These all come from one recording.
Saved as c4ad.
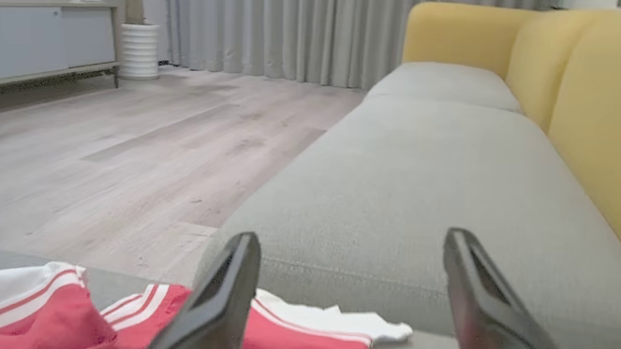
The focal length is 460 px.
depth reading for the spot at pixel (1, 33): 2.2 m
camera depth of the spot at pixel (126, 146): 1.9 m
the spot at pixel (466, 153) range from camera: 0.9 m
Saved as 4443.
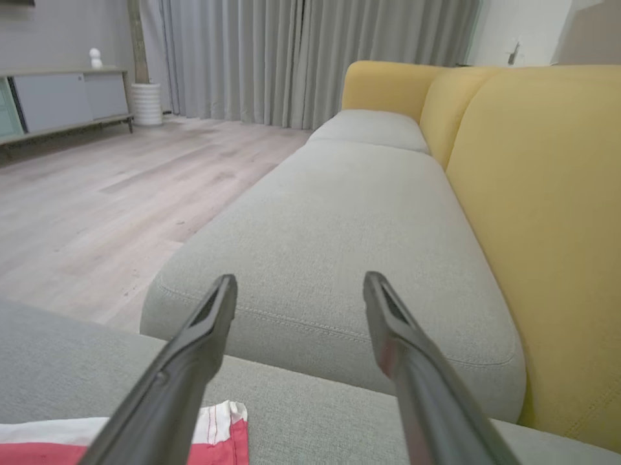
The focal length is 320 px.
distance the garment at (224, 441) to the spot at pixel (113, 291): 0.9 m
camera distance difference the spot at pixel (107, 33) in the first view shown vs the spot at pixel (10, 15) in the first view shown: 0.6 m
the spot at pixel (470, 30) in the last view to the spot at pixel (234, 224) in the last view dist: 3.2 m
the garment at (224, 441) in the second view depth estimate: 0.2 m
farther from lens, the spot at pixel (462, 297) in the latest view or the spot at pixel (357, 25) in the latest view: the spot at pixel (357, 25) in the latest view
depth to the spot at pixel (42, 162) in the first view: 1.7 m
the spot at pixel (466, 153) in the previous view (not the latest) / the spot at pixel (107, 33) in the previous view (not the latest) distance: 2.6 m
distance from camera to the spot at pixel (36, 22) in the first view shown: 2.4 m
